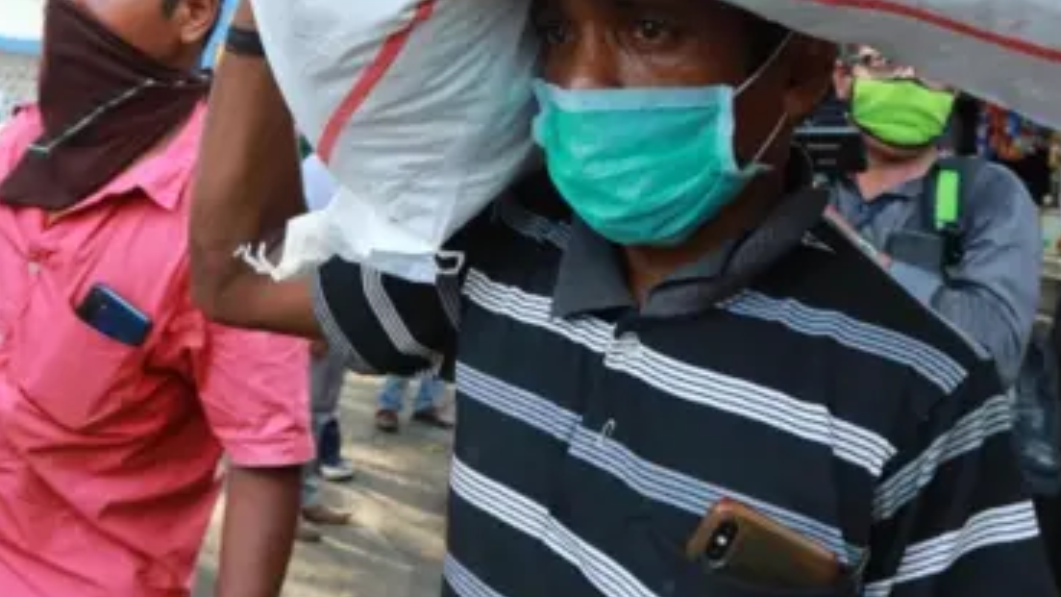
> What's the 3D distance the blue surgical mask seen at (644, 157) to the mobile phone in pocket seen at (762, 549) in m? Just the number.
0.25
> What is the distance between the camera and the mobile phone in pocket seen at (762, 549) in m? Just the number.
1.15
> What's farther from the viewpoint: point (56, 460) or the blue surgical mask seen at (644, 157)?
point (56, 460)
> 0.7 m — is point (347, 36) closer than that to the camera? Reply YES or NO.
NO
